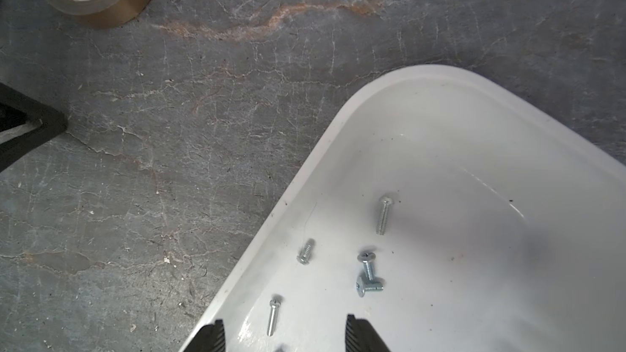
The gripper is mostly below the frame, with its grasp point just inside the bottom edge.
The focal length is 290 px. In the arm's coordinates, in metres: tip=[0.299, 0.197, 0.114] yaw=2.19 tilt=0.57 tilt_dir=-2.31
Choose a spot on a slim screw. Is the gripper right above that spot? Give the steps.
Slim screw: pixel (275, 303)
Going straight down, the gripper lands at: (305, 277)
Error right in the image ≈ -0.020 m
Error up in the image ≈ -0.016 m
Image right, in the arm's axes = (cos(yaw), sin(yaw)) = (cos(2.19), sin(2.19)) = (-0.580, 0.814)
Image up, in the arm's axes = (-sin(yaw), cos(yaw)) = (-0.814, -0.580)
Move = error right × image right + error up × image up = -0.020 × (-0.580, 0.814) + (-0.016) × (-0.814, -0.580) = (0.025, -0.007) m
New position = tip + move = (0.299, 0.197) + (0.025, -0.007) = (0.324, 0.190) m
Distance to move = √(0.025² + (-0.007)²) = 0.026 m
Lined up (within 0.02 m)? 0.026 ≥ 0.02, so no
